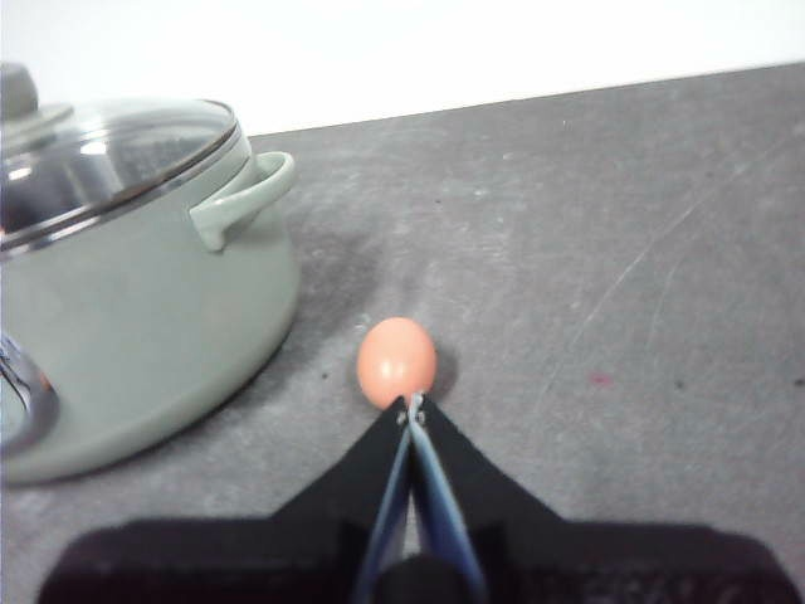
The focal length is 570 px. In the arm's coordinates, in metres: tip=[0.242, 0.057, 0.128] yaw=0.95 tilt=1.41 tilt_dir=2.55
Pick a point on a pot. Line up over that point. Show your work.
Pot: at (126, 327)
Going straight down, the gripper lands: below the picture
Offset right in the picture ≈ -0.140 m
Offset up in the picture ≈ 0.118 m
Picture right, in the arm's axes = (cos(yaw), sin(yaw)) = (cos(0.95), sin(0.95)) = (0.582, 0.813)
Picture up, in the arm's axes = (-sin(yaw), cos(yaw)) = (-0.813, 0.582)
Move = offset right × picture right + offset up × picture up = -0.140 × (0.582, 0.813) + 0.118 × (-0.813, 0.582) = (-0.177, -0.045) m
New position = tip + move = (0.242, 0.057) + (-0.177, -0.045) = (0.065, 0.012) m
Distance to move = √((-0.177)² + (-0.045)²) = 0.183 m
Lined up to begin with (within 0.02 m)? 0.183 ≥ 0.02, so no
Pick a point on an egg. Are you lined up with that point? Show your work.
Egg: at (398, 361)
Going straight down, the gripper lands: below the picture
Offset right in the picture ≈ -0.021 m
Offset up in the picture ≈ 0.131 m
Picture right, in the arm's axes = (cos(yaw), sin(yaw)) = (cos(0.95), sin(0.95)) = (0.582, 0.813)
Picture up, in the arm's axes = (-sin(yaw), cos(yaw)) = (-0.813, 0.582)
Move = offset right × picture right + offset up × picture up = -0.021 × (0.582, 0.813) + 0.131 × (-0.813, 0.582) = (-0.119, 0.059) m
New position = tip + move = (0.242, 0.057) + (-0.119, 0.059) = (0.123, 0.116) m
Distance to move = √((-0.119)² + 0.059²) = 0.133 m
Lined up (within 0.02 m)? 0.133 ≥ 0.02, so no
